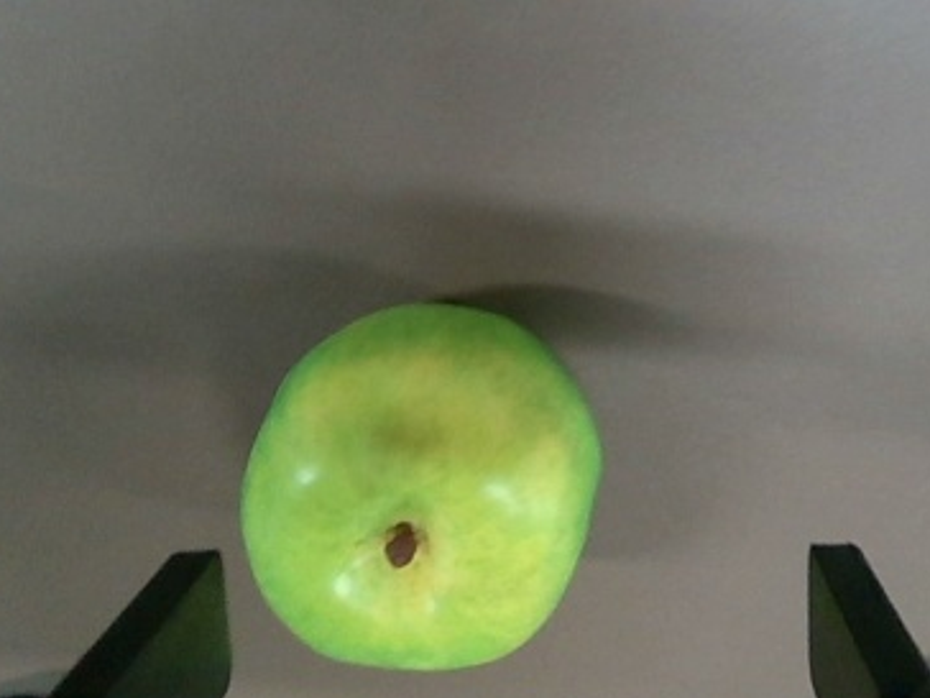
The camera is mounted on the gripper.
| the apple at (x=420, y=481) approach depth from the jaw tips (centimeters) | 3.8 |
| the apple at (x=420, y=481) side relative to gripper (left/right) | left |
